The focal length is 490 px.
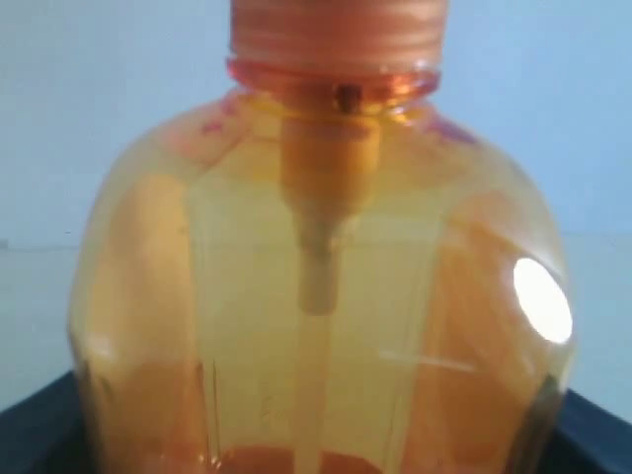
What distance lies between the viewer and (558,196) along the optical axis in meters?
0.524

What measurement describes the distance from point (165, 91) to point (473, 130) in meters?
0.280

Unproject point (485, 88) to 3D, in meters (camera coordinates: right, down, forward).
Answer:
(0.153, -0.116, 0.440)

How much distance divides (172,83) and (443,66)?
0.229 metres

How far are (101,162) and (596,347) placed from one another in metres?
0.418

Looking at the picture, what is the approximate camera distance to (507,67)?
0.433 metres

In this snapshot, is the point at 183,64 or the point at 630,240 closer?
the point at 183,64

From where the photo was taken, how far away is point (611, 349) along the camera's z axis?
0.367 metres

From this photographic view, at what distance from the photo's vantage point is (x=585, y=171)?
0.513m

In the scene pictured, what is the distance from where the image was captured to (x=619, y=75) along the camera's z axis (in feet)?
1.501

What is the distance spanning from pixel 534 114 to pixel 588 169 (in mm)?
102

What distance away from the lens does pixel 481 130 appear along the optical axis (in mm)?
464

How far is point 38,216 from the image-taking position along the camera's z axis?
425mm

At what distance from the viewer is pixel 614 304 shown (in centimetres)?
42.2

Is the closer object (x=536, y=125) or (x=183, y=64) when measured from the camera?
(x=183, y=64)

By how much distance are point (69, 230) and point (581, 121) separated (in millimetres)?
491

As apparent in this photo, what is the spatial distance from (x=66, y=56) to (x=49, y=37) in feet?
0.054

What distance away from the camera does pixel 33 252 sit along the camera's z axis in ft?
1.415

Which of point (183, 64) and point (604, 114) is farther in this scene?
point (604, 114)

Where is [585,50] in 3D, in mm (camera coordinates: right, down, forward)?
(241, -148, 438)

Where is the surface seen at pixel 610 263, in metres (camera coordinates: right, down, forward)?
(0.296, 0.046, 0.491)
